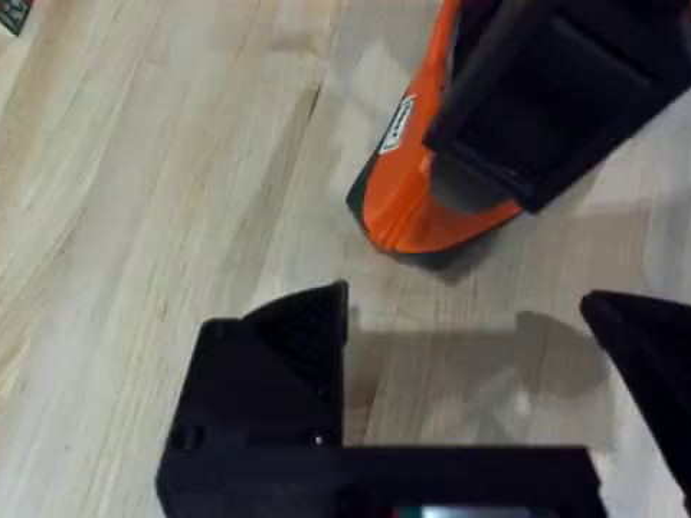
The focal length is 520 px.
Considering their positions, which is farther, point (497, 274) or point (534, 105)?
point (497, 274)

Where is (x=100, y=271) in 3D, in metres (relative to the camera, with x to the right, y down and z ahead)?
(-0.164, 0.008, 0.352)

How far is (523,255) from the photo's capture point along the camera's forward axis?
32.5cm

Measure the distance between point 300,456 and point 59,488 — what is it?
276 mm

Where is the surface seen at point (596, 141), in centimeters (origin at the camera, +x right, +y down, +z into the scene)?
(5.5, -2.6, 11.4)

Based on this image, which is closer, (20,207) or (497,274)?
(497,274)

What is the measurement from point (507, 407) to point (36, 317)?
0.306 m

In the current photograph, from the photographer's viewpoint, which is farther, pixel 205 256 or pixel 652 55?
pixel 205 256

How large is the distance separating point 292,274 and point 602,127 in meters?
0.245

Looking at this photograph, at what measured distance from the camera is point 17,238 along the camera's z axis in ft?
1.196

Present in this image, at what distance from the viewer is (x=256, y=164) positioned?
359mm

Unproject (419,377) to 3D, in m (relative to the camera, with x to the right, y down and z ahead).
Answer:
(0.045, 0.071, 0.313)

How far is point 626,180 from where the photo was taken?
331mm

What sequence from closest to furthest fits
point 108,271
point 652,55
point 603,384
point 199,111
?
point 652,55, point 603,384, point 108,271, point 199,111

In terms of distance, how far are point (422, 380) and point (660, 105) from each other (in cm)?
23.3

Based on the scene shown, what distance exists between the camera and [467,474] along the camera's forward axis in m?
0.107

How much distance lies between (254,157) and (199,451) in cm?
26.1

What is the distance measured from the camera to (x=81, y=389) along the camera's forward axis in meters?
0.333

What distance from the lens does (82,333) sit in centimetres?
34.2

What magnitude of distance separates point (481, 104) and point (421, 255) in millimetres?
212

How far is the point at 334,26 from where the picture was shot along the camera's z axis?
1.246 ft

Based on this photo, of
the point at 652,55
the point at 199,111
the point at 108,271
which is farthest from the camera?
the point at 199,111

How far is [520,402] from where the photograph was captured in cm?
30.4
